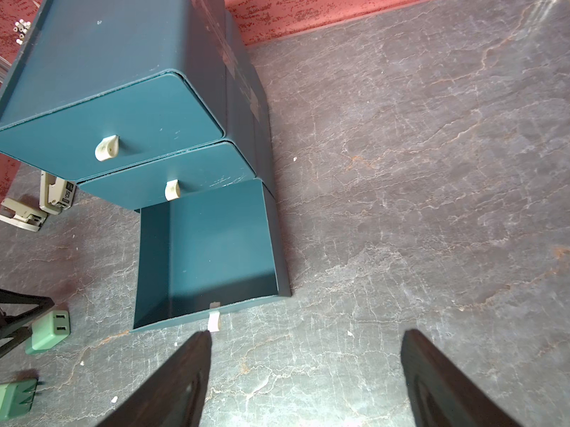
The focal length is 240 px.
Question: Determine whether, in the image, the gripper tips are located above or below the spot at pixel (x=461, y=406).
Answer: above

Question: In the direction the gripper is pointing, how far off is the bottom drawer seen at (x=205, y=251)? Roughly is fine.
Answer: ~0.24 metres

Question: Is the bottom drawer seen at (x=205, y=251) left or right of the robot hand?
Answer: left

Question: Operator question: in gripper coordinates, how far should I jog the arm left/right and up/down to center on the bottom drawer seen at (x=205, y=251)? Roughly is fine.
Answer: left: 0.15 metres, then down: 0.13 metres

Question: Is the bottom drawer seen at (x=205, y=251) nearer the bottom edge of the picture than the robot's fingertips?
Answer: no

